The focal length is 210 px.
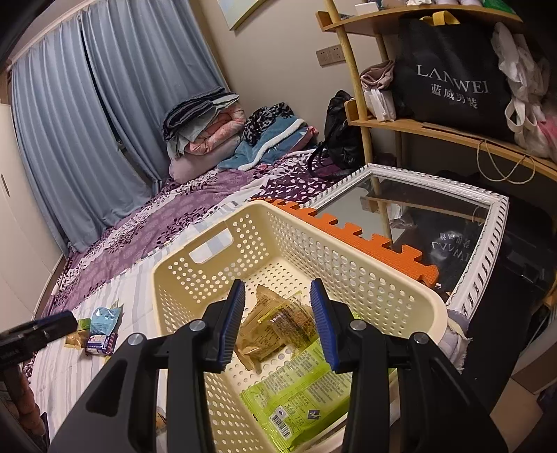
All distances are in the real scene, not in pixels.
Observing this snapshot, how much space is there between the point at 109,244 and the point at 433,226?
1.511 meters

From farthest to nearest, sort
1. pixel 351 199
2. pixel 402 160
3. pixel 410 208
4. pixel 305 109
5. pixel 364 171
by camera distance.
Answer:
pixel 305 109, pixel 402 160, pixel 364 171, pixel 351 199, pixel 410 208

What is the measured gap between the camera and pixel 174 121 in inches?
42.84

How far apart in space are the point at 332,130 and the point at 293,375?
0.807m

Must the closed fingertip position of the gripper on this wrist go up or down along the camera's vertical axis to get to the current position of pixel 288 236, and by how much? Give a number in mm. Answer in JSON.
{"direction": "up", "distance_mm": 29}

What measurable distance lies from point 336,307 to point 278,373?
0.417 ft

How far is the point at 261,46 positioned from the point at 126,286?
143.5 cm

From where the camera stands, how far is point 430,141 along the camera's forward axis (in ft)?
1.961

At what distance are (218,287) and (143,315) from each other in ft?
0.629

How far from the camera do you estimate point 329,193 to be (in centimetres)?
51.0

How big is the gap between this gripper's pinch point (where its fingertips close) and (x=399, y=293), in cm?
9.4

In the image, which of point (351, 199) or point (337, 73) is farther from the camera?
point (337, 73)

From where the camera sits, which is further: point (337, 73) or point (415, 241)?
point (337, 73)

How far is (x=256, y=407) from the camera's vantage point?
0.511 feet

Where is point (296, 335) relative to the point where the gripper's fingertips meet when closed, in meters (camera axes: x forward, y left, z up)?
(0.076, -0.019, -0.074)

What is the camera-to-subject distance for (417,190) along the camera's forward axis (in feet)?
1.309

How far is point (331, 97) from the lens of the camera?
2.913ft

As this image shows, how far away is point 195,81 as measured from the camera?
138.7 cm

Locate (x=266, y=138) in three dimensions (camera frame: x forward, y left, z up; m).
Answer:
(1.154, 0.064, 0.522)

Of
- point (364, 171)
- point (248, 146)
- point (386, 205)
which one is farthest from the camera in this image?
point (248, 146)

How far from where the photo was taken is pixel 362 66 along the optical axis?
0.639m

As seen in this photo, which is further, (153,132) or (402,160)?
(153,132)

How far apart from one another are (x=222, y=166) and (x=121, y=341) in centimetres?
113.3

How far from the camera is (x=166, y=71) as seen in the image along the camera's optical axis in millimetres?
1215

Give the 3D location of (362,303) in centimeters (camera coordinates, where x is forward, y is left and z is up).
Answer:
(19.3, -8.4, -7.3)

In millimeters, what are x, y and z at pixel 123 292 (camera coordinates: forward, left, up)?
(455, 421, -172)

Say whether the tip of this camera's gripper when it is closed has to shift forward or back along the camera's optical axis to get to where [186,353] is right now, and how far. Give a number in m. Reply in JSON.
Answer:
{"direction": "back", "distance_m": 0.071}
